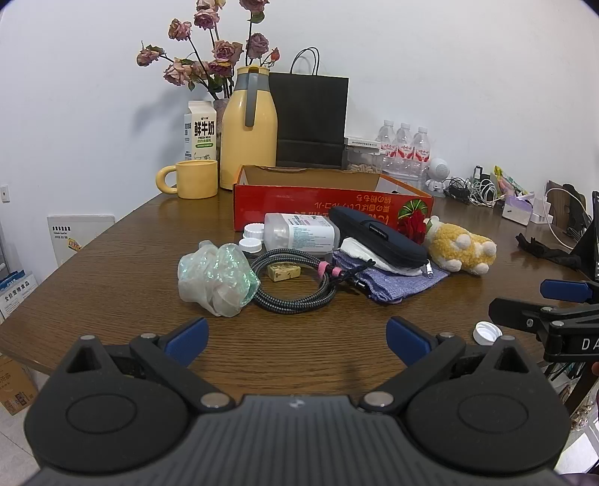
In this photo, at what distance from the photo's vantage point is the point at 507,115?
79.5 centimetres

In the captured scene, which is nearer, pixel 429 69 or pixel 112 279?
pixel 112 279

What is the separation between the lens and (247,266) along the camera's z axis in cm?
23.3

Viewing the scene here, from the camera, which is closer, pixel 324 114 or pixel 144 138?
pixel 324 114

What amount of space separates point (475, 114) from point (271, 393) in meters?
1.111

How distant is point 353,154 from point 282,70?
0.358 metres

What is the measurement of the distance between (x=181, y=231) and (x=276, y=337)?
0.261 metres

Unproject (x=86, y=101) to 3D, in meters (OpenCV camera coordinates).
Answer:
(-0.798, -0.561, 0.714)

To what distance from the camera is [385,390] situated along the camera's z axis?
0.064m

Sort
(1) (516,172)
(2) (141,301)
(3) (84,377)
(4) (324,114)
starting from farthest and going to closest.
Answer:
1. (1) (516,172)
2. (4) (324,114)
3. (2) (141,301)
4. (3) (84,377)

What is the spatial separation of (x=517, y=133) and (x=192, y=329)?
1.304 meters

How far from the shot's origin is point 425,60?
727 mm

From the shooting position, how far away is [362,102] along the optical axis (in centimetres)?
79.9

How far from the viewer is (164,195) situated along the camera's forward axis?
590 mm

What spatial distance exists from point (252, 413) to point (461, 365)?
73 millimetres

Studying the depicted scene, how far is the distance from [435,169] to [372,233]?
2.286 ft

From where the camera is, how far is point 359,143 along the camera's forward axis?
70.6cm

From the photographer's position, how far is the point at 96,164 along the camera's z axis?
0.822 meters

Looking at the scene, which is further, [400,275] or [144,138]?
[144,138]

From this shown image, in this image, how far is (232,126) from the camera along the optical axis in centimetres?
58.7

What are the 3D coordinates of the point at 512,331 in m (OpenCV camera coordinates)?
(0.220, 0.083, 0.215)

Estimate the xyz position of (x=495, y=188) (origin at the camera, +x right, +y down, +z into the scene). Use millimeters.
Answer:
(723, -225, 819)

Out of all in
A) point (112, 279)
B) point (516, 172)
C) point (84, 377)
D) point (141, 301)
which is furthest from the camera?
point (516, 172)
